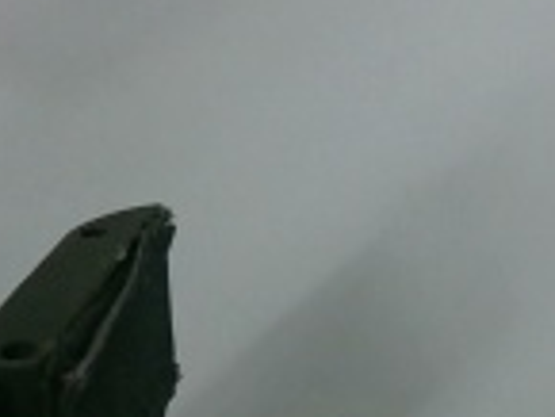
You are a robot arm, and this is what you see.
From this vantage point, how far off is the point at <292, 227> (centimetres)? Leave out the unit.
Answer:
15.3
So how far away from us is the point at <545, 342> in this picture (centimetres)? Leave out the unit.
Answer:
14.5
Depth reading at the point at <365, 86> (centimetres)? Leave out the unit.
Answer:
15.9
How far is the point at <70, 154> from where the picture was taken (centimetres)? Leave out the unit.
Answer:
16.1
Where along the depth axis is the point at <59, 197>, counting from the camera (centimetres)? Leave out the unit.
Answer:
15.9
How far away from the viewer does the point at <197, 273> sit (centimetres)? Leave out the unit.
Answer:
15.4
